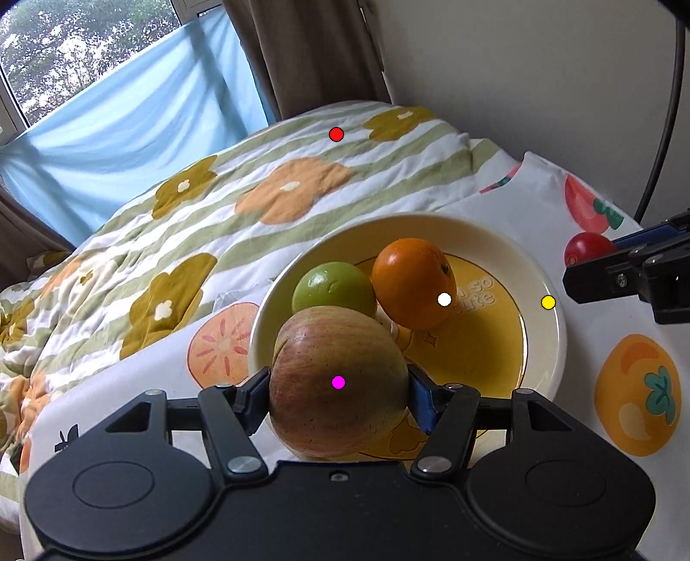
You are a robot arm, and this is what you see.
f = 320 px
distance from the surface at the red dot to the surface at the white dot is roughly 87 centimeters
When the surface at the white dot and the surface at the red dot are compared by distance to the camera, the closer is the surface at the white dot.
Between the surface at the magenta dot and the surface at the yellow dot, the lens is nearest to the surface at the magenta dot.
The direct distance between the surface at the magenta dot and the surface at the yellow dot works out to 14 centimeters.
